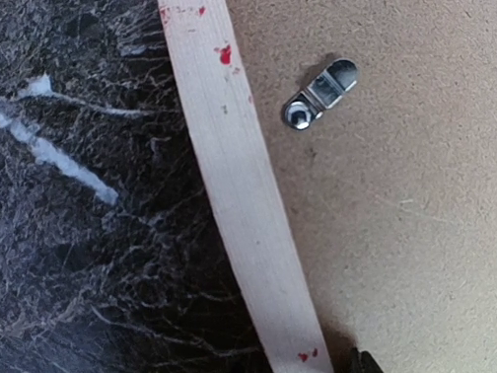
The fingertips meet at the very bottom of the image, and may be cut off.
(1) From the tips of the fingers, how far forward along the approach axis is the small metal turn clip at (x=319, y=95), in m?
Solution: 0.030
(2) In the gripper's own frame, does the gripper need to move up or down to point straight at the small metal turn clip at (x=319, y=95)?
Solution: up
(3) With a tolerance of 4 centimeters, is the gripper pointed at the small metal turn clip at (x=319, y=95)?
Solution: No.
